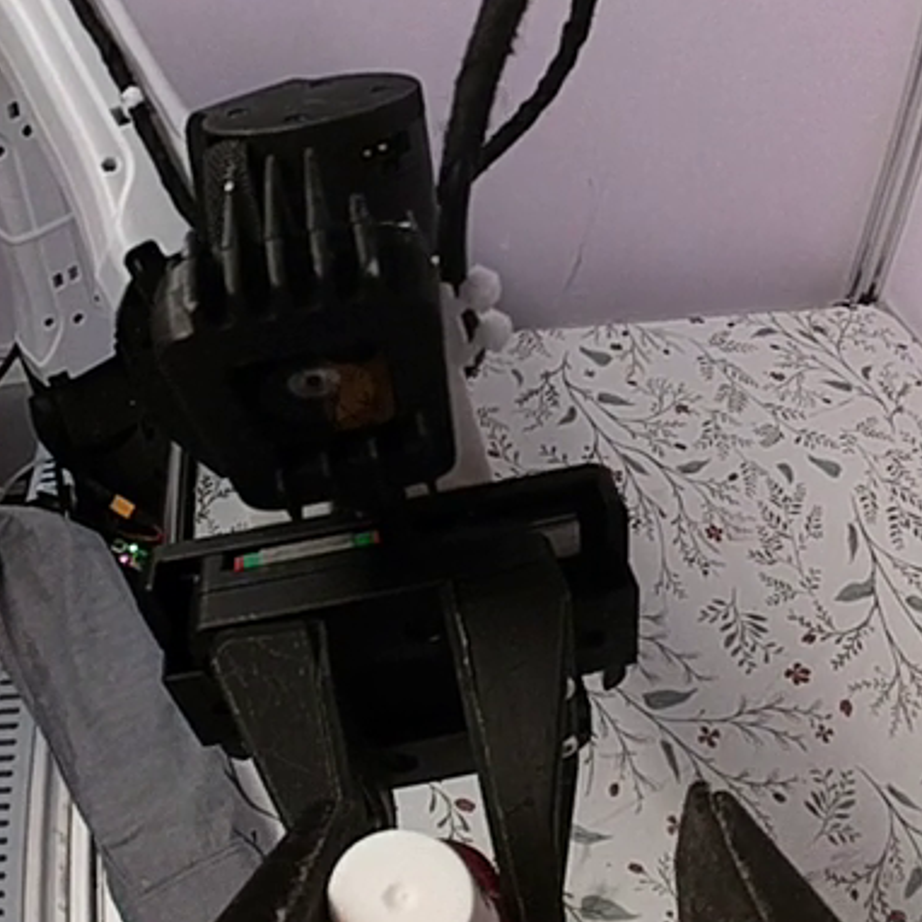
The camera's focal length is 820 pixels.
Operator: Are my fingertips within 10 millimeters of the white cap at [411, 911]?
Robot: no
